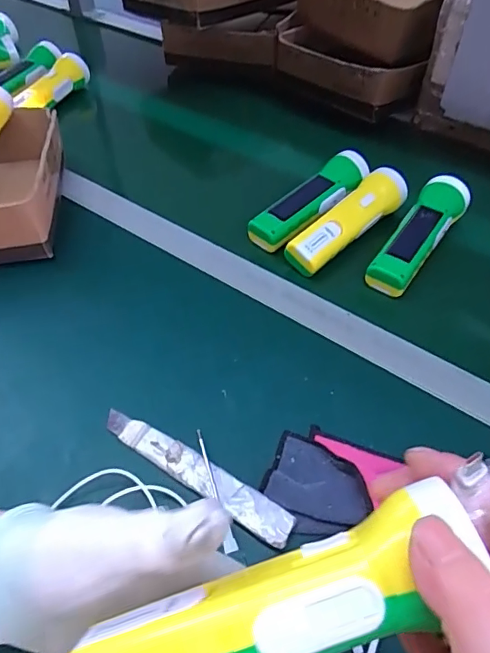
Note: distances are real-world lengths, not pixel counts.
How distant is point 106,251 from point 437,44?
528mm

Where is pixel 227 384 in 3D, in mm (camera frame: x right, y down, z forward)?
(-16, 51, 449)

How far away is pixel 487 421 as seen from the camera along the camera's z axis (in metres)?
0.42

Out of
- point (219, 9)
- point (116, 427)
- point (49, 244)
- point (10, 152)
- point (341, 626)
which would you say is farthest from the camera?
point (219, 9)

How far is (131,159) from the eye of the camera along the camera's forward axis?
92.4 cm

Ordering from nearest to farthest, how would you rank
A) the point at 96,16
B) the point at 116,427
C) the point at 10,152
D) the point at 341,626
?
the point at 341,626 < the point at 116,427 < the point at 10,152 < the point at 96,16

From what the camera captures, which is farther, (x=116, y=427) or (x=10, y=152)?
(x=10, y=152)

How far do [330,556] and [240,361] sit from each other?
0.897 ft

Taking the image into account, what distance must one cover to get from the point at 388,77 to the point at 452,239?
28.0 centimetres

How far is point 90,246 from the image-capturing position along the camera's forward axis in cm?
57.6

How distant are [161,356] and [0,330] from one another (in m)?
0.17

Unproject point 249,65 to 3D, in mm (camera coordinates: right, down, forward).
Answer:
(8, -440, 836)

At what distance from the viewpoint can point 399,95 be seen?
28.95 inches

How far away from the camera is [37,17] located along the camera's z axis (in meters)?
1.16

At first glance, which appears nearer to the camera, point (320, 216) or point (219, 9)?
point (320, 216)

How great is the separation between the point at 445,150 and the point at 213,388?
53.0 cm

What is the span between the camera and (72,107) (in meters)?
0.84

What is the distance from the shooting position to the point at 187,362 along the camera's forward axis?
1.531ft

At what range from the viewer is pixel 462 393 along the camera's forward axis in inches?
17.18

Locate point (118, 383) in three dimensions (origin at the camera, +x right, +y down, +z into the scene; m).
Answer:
(-0.113, 0.050, 0.450)

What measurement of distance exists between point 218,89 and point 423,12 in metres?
0.36

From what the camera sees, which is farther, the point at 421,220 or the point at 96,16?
the point at 96,16

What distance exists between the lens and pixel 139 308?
0.51 metres
